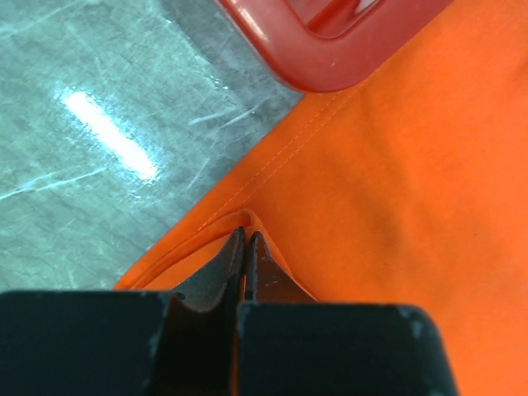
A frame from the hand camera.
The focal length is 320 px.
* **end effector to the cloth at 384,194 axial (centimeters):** 4
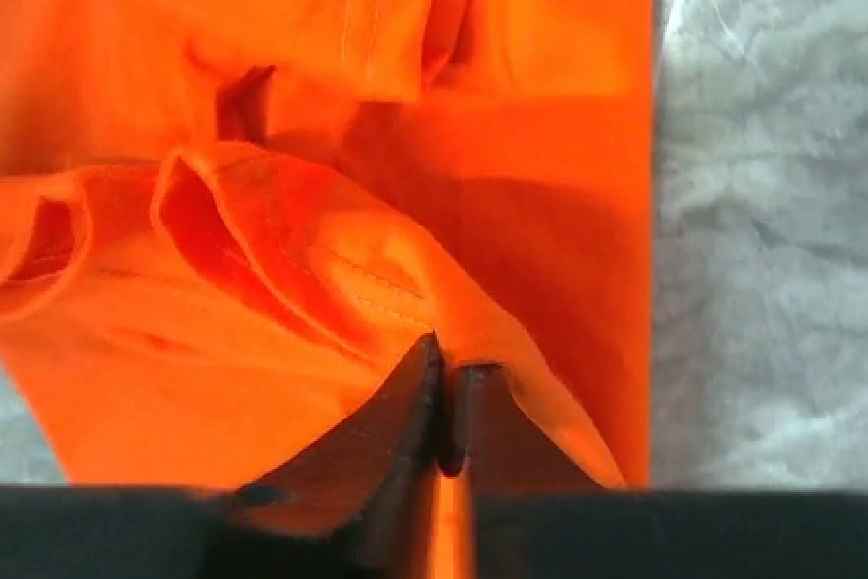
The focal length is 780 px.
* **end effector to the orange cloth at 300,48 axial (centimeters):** 7
